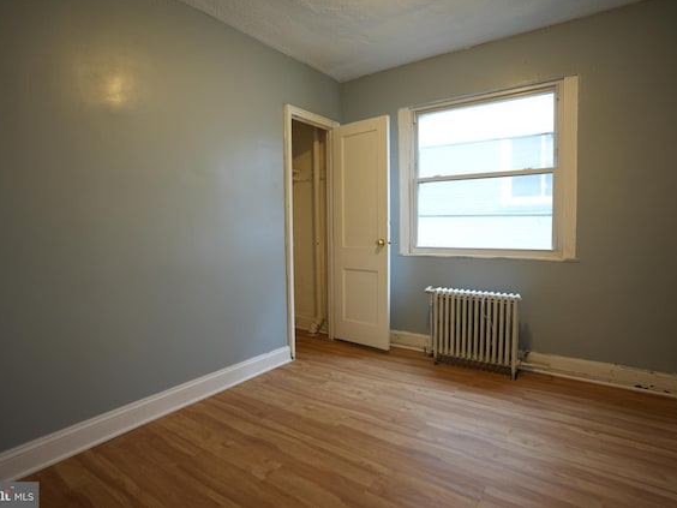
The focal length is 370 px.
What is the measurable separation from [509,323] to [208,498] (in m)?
2.30

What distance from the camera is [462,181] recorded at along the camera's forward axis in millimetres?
3205

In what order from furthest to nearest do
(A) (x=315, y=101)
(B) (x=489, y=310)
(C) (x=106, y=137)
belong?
(A) (x=315, y=101), (B) (x=489, y=310), (C) (x=106, y=137)

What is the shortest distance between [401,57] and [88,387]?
11.0 ft

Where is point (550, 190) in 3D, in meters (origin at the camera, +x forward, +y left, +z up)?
(2.83, -1.64, 0.49)

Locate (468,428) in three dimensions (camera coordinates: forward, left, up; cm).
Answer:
(210, -74, -99)

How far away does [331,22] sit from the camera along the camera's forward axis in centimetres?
263

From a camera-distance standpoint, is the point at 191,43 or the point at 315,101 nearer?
the point at 191,43

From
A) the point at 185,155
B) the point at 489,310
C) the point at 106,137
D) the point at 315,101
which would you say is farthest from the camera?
the point at 315,101

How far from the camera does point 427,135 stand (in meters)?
3.39

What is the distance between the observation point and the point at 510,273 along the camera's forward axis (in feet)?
9.80

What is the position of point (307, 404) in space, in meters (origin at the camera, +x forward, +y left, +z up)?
(2.42, 0.20, -0.99)

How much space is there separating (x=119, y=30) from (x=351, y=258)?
2413 millimetres

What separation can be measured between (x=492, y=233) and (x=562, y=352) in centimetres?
105

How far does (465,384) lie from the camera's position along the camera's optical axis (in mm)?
2692

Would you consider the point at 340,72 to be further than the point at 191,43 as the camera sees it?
Yes

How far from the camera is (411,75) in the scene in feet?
11.0

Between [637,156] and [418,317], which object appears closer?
[637,156]

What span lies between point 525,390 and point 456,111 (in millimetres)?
2328

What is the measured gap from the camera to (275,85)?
303 centimetres

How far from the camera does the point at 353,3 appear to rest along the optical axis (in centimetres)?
240

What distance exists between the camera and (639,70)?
2448mm

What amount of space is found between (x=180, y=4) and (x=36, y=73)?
1031 millimetres
